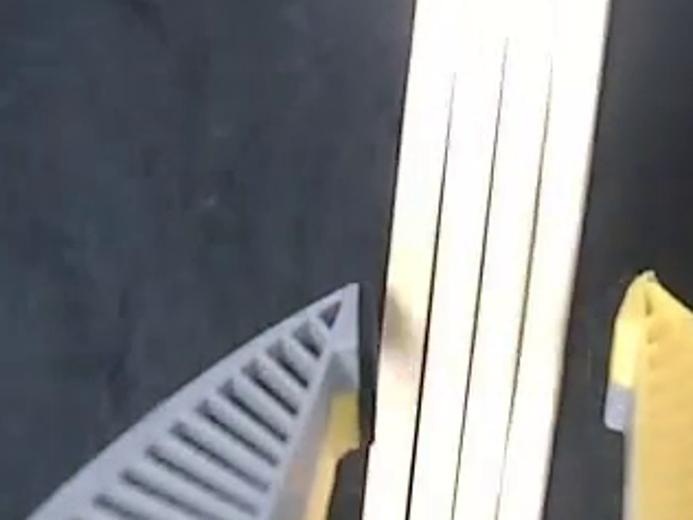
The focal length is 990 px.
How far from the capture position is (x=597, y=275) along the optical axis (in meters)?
0.127

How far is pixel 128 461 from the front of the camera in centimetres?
9.9

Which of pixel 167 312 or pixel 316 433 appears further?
pixel 167 312

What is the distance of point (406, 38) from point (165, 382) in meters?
0.059

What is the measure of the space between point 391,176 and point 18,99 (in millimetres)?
50

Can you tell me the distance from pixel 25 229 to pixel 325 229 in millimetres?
41

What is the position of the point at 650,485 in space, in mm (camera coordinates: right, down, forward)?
(28, 21, 93)

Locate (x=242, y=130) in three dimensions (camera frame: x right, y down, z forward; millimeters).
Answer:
(-14, -17, 131)

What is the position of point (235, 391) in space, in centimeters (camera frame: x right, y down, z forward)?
(-1.2, 1.4, 10.9)

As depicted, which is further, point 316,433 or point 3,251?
point 3,251

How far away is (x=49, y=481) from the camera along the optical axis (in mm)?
154

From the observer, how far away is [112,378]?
145 mm

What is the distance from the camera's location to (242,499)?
0.095 metres

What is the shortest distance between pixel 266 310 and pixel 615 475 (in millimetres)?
52

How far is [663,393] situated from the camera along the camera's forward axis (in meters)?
0.105

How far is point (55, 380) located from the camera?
0.148m

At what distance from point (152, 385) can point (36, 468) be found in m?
0.023

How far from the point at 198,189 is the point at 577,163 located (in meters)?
0.050

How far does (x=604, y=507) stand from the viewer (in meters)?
0.137

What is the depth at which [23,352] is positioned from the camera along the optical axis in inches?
5.78
